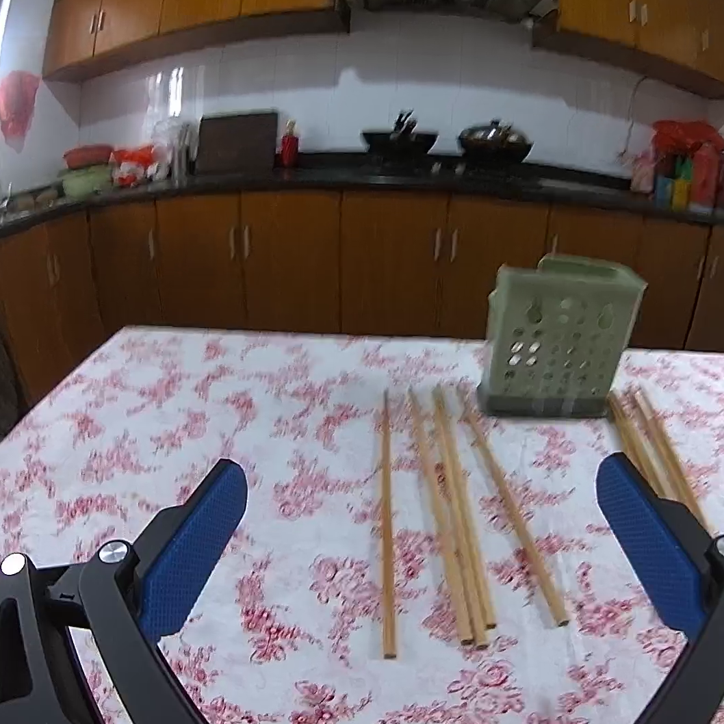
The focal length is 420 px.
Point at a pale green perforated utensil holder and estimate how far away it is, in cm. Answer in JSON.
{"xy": [562, 319], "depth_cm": 35.4}
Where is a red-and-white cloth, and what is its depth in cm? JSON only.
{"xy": [277, 655], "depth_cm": 16.8}
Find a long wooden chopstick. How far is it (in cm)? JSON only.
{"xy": [444, 538], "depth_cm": 25.9}
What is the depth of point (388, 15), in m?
1.588
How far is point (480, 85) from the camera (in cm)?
175.7
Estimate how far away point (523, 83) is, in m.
1.757
